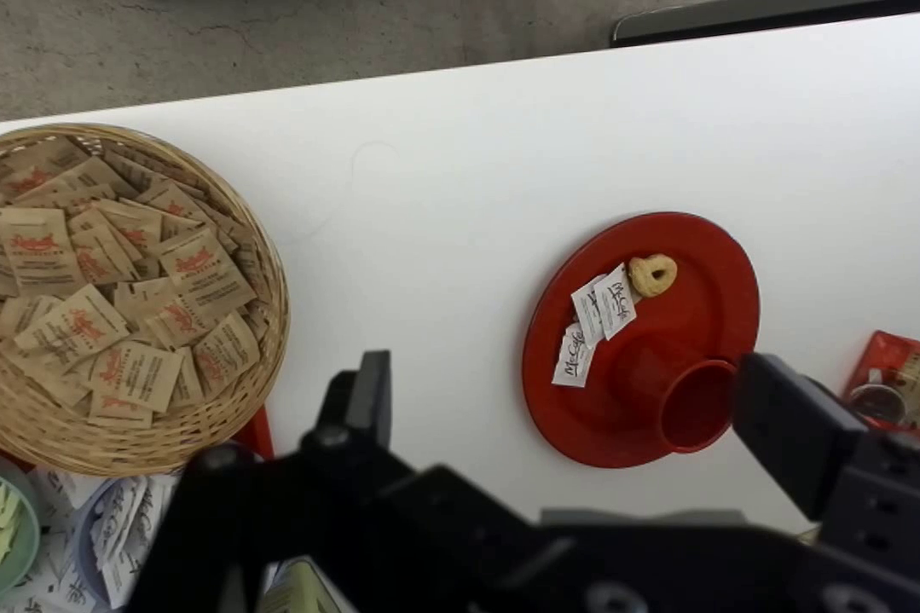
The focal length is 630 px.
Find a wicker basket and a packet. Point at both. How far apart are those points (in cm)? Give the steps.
Wicker basket: at (2, 406), depth ≈ 45.0 cm
Packet: at (33, 235), depth ≈ 43.5 cm
Difference across the image ≈ 12.5 cm
Depth difference = 45.0 − 43.5 = 1.5 cm
Total distance = √(difference across the image² + depth difference²) = √(12.5² + 1.5²) = 12.6 cm
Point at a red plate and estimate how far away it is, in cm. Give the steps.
Position in the image: (703, 314)
Edge pixels: (548, 440), (721, 229)
Size in the image = √((721 − 548)² + (440 − 229)²) = 273 px
True size ≈ 26.0 cm
Distance = focal length × true size ÷ size in the image = 630 × 26.0 ÷ 273 = 60.0 cm
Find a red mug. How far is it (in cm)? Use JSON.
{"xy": [674, 382], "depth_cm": 54.8}
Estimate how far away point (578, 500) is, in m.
0.660
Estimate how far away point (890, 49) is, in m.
0.606
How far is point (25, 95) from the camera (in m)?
1.111
